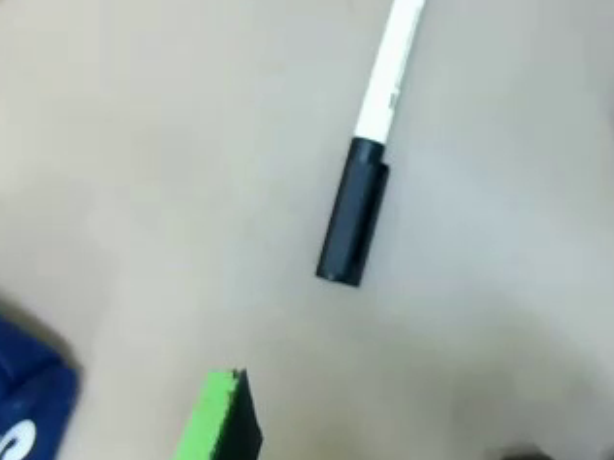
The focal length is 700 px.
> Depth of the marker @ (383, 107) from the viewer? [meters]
0.244
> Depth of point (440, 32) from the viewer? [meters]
0.250
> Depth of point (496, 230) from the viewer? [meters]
0.245
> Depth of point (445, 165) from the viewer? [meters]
0.247
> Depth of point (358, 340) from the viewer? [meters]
0.244
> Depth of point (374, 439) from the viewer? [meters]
0.242
